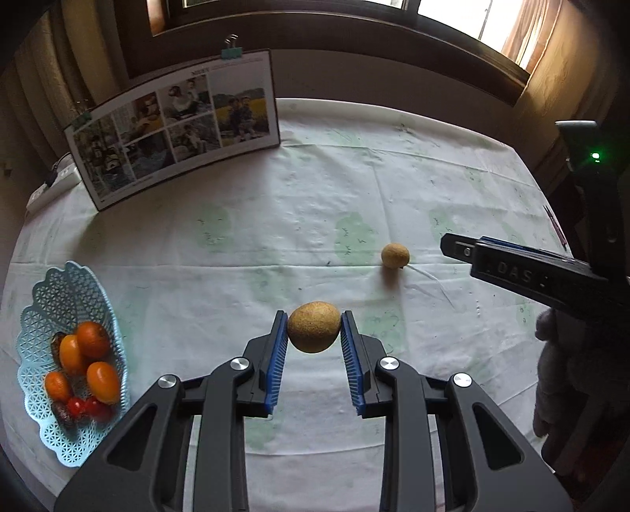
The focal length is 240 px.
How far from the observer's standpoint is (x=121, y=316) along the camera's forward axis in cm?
19.3

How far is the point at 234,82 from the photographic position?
23.3cm

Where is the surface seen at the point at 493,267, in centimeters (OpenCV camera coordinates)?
(10.1, 0.5, 10.8)

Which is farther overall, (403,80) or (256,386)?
(403,80)

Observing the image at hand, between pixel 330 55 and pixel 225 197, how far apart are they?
20.79 inches

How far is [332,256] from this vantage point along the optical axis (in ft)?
0.80

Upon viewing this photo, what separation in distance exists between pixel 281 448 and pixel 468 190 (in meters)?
0.42

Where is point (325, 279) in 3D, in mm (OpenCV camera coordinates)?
(12, 21, 232)

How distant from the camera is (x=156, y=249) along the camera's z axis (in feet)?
0.76

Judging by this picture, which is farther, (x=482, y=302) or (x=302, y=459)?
(x=482, y=302)

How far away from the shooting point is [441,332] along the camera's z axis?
0.21m

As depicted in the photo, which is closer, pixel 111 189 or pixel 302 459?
pixel 302 459

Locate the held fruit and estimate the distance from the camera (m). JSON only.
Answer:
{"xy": [314, 326], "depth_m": 0.111}

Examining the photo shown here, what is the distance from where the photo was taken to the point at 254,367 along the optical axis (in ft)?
0.26

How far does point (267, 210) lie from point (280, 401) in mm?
195

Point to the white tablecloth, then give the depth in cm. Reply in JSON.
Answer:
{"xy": [315, 177], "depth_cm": 29.3}

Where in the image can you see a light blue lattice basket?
[59,292]

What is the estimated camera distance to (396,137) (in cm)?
35.5

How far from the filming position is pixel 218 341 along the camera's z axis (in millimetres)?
196

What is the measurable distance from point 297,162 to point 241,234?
12.8 cm
